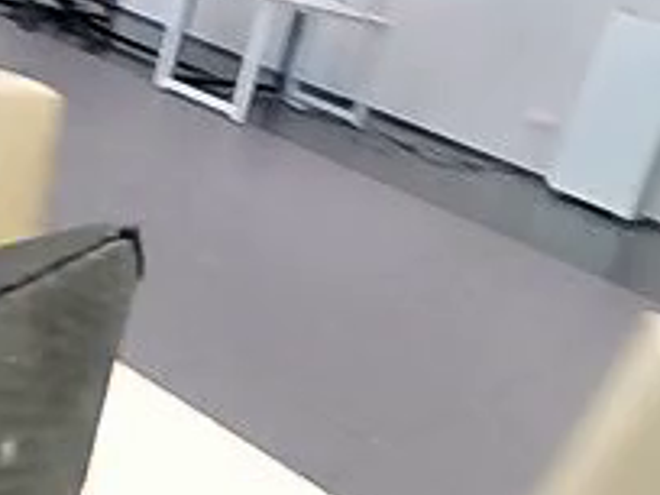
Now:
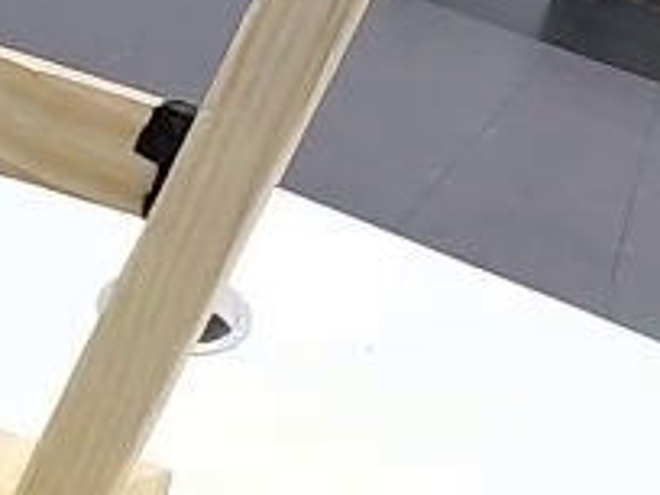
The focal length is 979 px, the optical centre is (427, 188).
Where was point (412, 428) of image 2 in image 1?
out of view
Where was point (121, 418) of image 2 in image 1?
out of view
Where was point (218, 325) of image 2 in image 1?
out of view
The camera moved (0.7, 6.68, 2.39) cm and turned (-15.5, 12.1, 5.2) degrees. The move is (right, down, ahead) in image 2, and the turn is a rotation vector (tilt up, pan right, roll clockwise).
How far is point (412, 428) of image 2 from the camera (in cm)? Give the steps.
Match in image 1: out of view, so can't triangulate
Estimated depth ≈ 35.4 cm
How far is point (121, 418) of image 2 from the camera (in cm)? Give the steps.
Match in image 1: out of view, so can't triangulate
Estimated depth ≈ 19.8 cm
